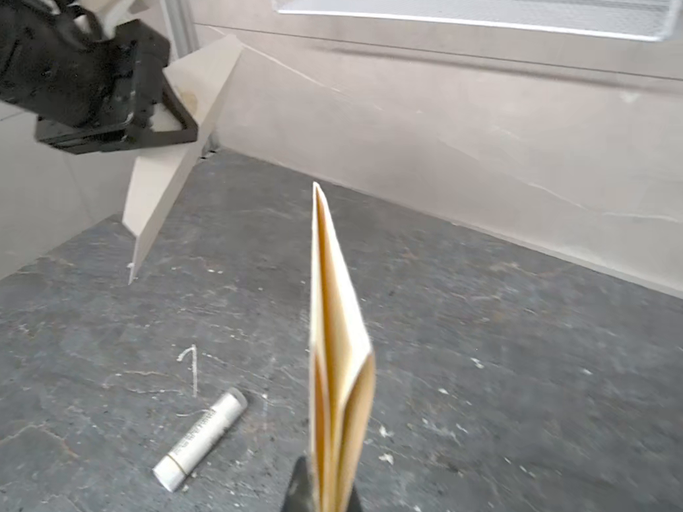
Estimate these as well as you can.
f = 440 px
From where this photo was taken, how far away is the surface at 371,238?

26.2 inches from the camera.

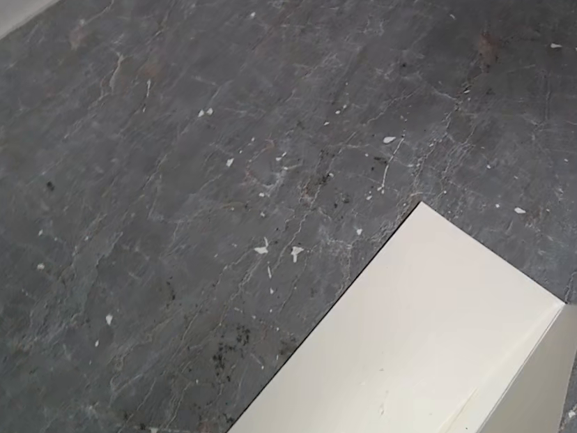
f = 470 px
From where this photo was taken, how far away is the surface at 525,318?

11.2 inches from the camera.

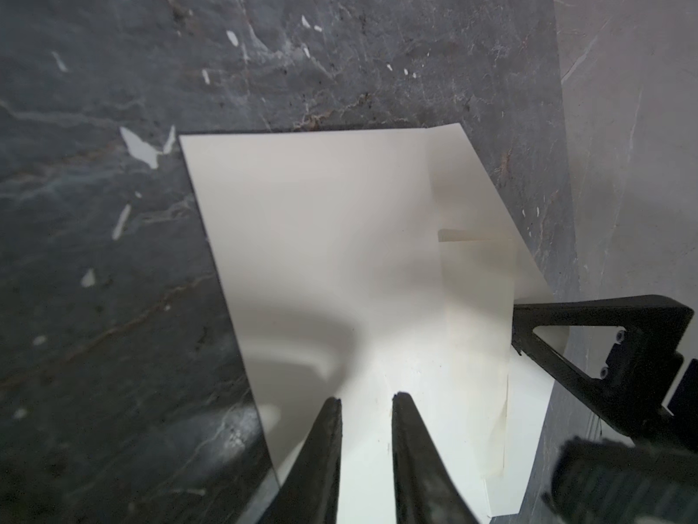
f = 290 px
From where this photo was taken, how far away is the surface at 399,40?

5.5 inches from the camera.

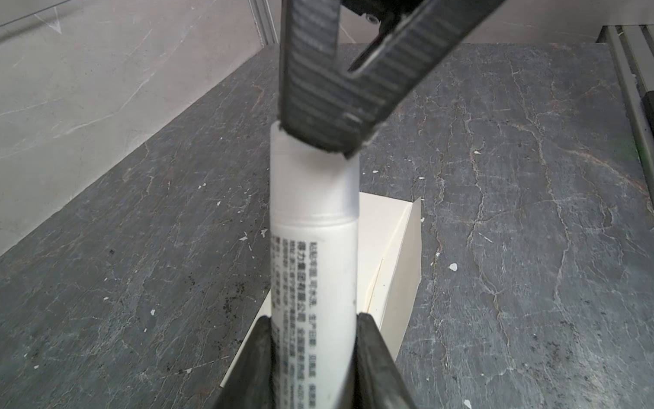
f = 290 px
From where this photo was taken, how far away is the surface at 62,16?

15.7 inches from the camera.

